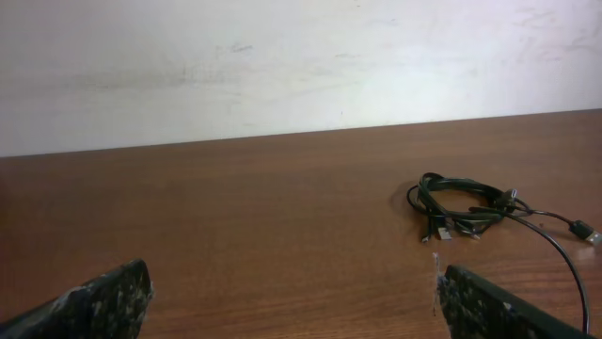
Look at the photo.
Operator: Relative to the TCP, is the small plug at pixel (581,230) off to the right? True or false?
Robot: true
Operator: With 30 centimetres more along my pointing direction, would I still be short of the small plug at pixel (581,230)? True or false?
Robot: false
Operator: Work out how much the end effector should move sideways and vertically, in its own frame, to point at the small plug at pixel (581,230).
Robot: right: 30.3 centimetres, then down: 13.0 centimetres
